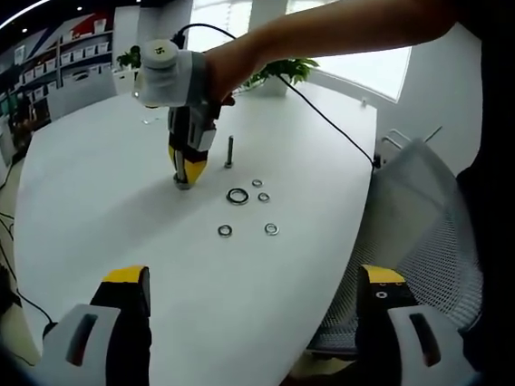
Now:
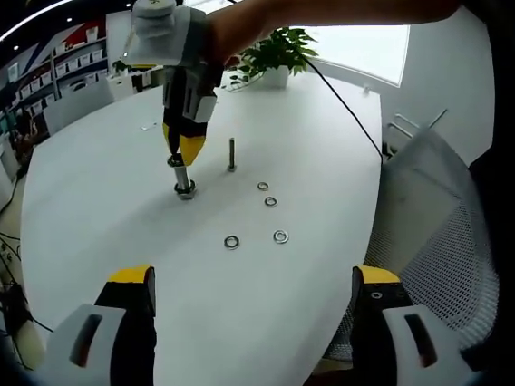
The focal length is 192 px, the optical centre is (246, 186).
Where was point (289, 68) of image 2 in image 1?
[290, 77]
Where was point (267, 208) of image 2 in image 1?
[260, 203]
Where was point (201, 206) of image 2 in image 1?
[197, 197]
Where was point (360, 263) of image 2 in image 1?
[347, 259]
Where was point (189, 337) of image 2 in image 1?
[178, 319]
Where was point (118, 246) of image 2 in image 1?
[113, 229]
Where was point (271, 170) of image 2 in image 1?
[266, 170]
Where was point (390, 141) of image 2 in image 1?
[383, 154]
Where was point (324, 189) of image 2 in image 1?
[315, 191]
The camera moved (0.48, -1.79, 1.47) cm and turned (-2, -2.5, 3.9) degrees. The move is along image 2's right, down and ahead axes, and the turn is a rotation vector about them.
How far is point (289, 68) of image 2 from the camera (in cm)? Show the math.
Same point in image 1: (290, 77)
Lens distortion: too large to triangulate
Depth by eye ≈ 80.5 cm
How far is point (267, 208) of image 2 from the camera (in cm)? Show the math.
Same point in image 1: (260, 203)
Lens distortion: small
Without the rotation = (260, 203) rotated by (2, 2.5, -3.9) degrees = (269, 195)
Shift in y = 195 - 208 = -13 px
Pixels from centre = 195 - 186 = 9 px
Depth = (focal length · move down - pixels from centre · move ahead) / shift = (192 · (-1.79) - 9 · 1.47) / (-13) = (-343.68 - 13.23) / (-13) = -356.91 / (-13) = 27.5 cm
